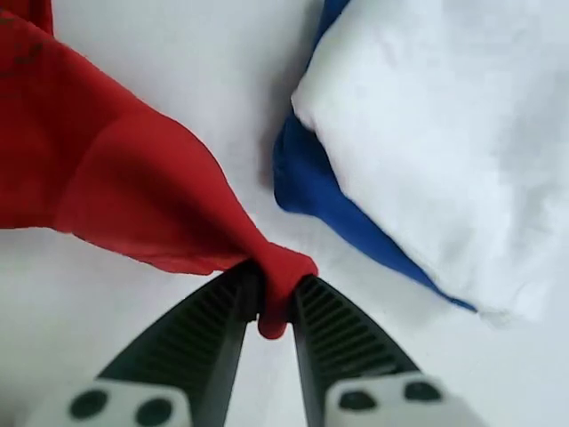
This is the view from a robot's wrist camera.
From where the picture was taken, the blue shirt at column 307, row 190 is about 0.21 m away.
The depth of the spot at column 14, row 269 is 0.22 m.
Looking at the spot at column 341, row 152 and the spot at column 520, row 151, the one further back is the spot at column 520, row 151.
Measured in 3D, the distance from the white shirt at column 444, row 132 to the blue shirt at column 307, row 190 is 0.07 m.
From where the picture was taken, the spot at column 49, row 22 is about 0.21 m away.
